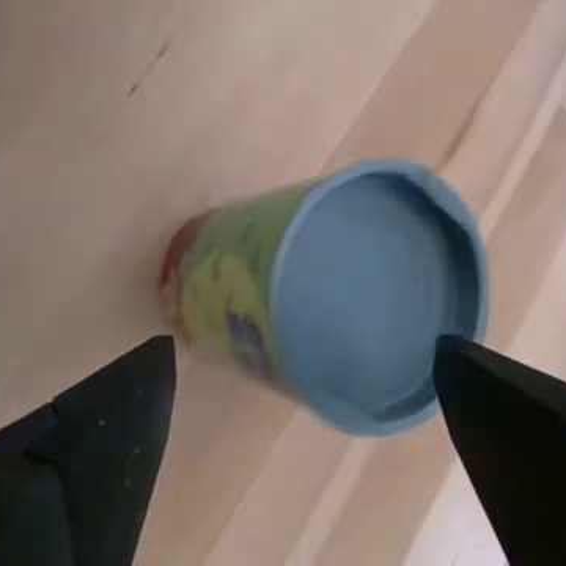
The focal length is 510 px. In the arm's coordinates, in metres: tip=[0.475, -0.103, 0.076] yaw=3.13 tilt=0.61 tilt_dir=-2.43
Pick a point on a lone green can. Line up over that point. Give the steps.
Lone green can: at (338, 299)
Spot straight below the gripper: (298, 366)
Gap right in the image ≈ 0.011 m
Gap up in the image ≈ 0.015 m
Image right, in the arm's axes = (cos(yaw), sin(yaw)) = (cos(3.13), sin(3.13)) = (-1.000, 0.012)
Image up, in the arm's axes = (-sin(yaw), cos(yaw)) = (-0.012, -1.000)
Move = gap right × image right + gap up × image up = 0.011 × (-1.000, 0.012) + 0.015 × (-0.012, -1.000) = (-0.011, -0.015) m
Goal = tip + move = (0.475, -0.103) + (-0.011, -0.015) = (0.464, -0.118) m
Distance to move = √((-0.011)² + (-0.015)²) = 0.019 m
Lined up already (within 0.02 m)? 0.019 < 0.02, so yes
